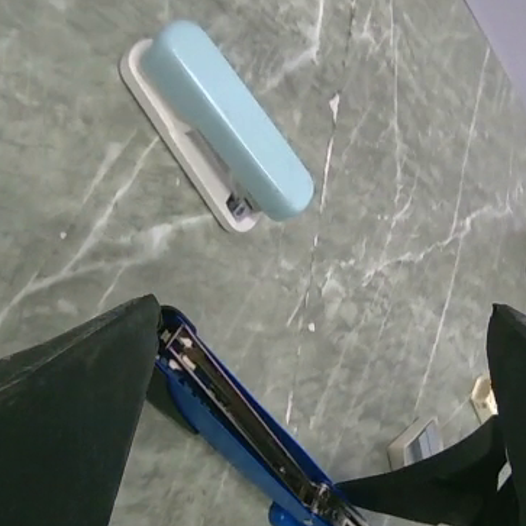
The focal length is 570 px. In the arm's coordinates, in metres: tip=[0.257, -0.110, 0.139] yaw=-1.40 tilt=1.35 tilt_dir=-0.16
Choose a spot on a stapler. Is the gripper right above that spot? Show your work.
Stapler: pixel (223, 139)
Spot straight below the gripper: (51, 341)
Error right in the image: about 0.044 m
Error up in the image: about 0.094 m
Image right, in the arm's axes = (cos(yaw), sin(yaw)) = (cos(-1.40), sin(-1.40)) = (0.170, -0.985)
Image up, in the arm's axes = (-sin(yaw), cos(yaw)) = (0.985, 0.170)
Move = error right * image right + error up * image up = 0.044 * (0.170, -0.985) + 0.094 * (0.985, 0.170) = (0.100, -0.027) m
Goal = tip + move = (0.257, -0.110) + (0.100, -0.027) = (0.357, -0.137) m
Distance to move = sqrt(0.100^2 + (-0.027)^2) = 0.104 m
Lined up (within 0.02 m)? 0.104 >= 0.02, so no
